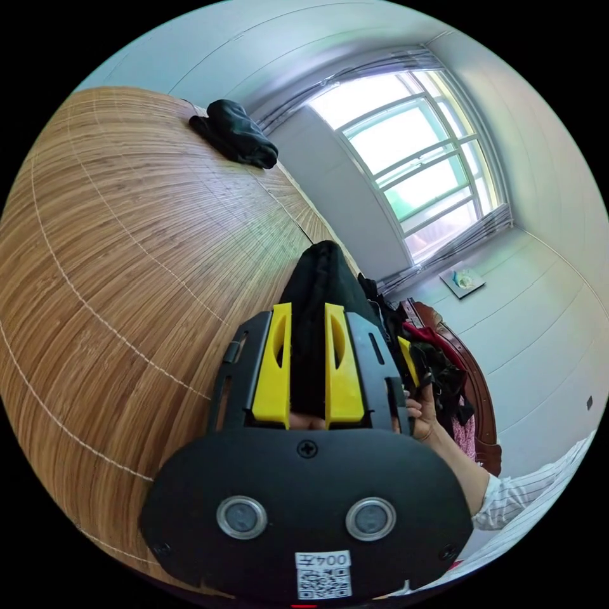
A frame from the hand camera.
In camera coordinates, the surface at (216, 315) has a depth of 161 mm.
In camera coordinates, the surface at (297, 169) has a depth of 1660 mm.
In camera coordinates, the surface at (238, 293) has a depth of 201 mm.
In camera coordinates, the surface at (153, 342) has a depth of 100 mm.
